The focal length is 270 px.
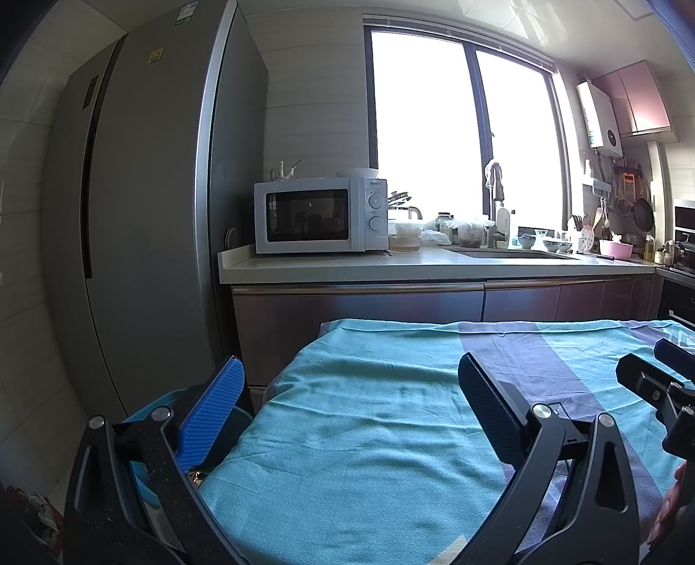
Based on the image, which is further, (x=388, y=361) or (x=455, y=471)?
(x=388, y=361)

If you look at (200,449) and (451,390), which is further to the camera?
(451,390)

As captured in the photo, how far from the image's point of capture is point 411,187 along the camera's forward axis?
51.29 inches

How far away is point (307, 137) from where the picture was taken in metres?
1.121

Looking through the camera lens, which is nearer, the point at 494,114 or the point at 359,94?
the point at 359,94

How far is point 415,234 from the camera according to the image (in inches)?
38.92

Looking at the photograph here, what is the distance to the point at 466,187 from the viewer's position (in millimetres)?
1316

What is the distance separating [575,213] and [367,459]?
2.042 metres

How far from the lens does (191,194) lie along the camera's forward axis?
0.540m

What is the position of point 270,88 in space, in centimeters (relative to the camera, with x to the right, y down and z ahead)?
(-40.3, -95.8, 104.1)

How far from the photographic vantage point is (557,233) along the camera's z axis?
1354 millimetres

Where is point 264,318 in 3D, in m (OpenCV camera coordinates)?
(-0.238, 0.104, 0.709)

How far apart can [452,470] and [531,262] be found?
810mm

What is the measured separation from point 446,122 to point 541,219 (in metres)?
0.864

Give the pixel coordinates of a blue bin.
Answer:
(157, 404)

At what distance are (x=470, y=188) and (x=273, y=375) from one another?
4.347ft

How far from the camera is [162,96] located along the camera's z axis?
0.468 meters

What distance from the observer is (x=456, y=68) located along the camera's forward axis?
115.5 cm
